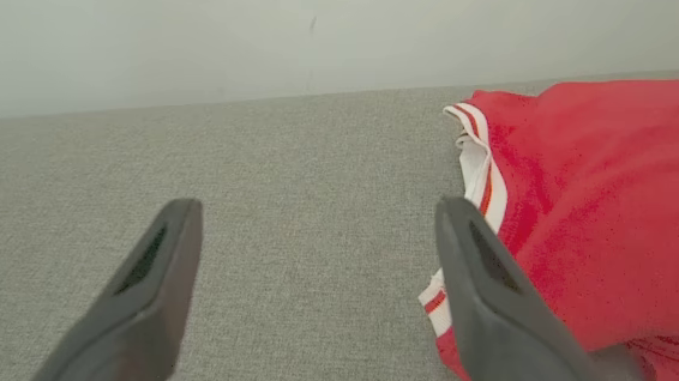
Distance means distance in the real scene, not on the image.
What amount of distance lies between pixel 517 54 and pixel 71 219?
0.426 m

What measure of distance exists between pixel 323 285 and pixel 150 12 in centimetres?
42.2

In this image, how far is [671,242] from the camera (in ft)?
0.697

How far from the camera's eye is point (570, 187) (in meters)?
0.242

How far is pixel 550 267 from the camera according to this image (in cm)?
22.9

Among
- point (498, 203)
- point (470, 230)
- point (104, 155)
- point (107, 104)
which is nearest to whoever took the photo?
point (470, 230)

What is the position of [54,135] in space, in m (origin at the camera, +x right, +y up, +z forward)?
(-0.231, 0.044, 0.470)

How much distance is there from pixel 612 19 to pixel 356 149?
12.34 inches

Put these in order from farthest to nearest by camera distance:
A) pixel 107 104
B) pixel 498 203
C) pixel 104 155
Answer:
pixel 107 104 > pixel 104 155 > pixel 498 203

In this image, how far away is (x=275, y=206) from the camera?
34.9 cm

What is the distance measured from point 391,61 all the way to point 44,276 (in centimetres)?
38.6

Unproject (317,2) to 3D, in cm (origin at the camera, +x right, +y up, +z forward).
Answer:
(-2.3, 18.3, 56.4)

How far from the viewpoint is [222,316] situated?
291mm

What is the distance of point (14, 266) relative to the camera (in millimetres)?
341

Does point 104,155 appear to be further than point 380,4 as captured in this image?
No

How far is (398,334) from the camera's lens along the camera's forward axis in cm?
26.9

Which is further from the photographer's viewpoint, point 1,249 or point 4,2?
point 4,2

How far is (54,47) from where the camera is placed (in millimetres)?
636

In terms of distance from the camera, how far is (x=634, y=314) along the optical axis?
0.685 feet

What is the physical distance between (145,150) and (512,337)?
38.9cm

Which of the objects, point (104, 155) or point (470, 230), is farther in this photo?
point (104, 155)

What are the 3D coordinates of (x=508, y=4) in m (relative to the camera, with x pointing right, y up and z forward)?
(0.156, 0.174, 0.540)

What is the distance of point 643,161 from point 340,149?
0.192 m
